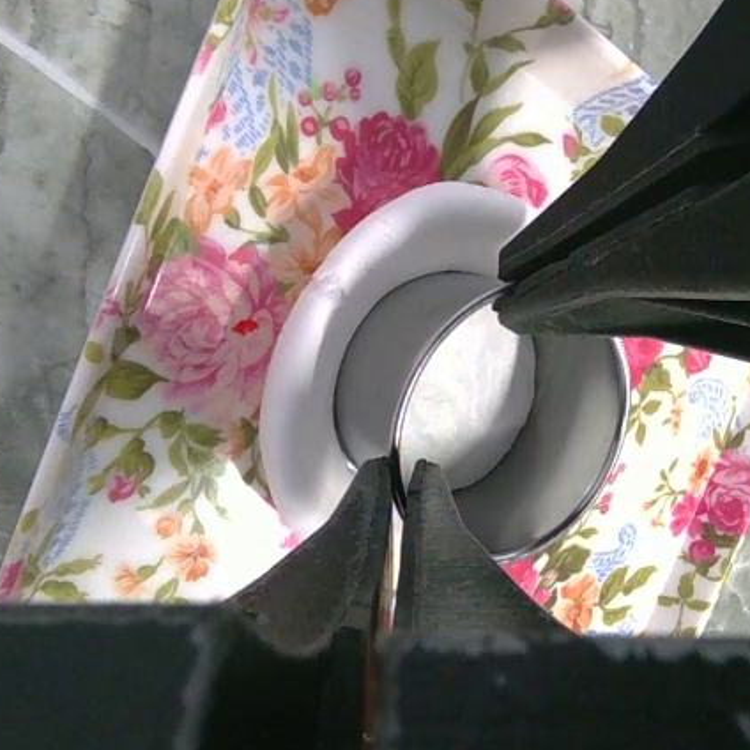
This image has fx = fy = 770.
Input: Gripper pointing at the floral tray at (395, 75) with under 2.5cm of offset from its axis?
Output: Nope
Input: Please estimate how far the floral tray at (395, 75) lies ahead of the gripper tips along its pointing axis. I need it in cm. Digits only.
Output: 6.7
